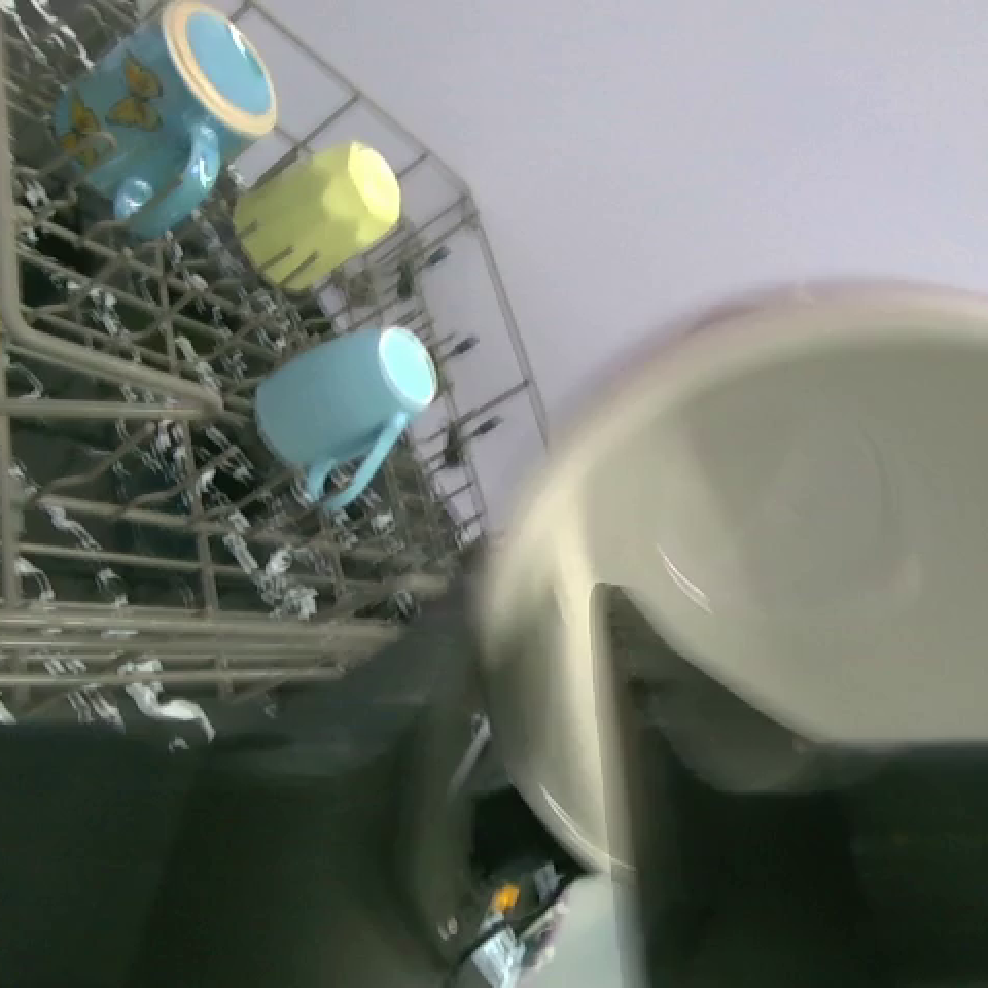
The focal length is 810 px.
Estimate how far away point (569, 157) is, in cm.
71.2
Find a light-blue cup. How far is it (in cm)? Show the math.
Location: (342, 402)
Endpoints: (287, 462), (413, 336)
Span in pixels = sqrt((413 - 287)^2 + (462 - 336)^2) = 178 px
Real span ≈ 12.5 cm
Distance = focal length * real span / span in pixels = 810 * 12.5 / 178 = 56.9 cm
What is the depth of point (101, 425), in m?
0.487
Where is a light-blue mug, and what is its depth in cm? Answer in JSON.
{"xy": [182, 93], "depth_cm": 46.3}
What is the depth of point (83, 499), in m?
0.454
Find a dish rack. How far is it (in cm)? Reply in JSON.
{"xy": [108, 554], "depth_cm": 45.1}
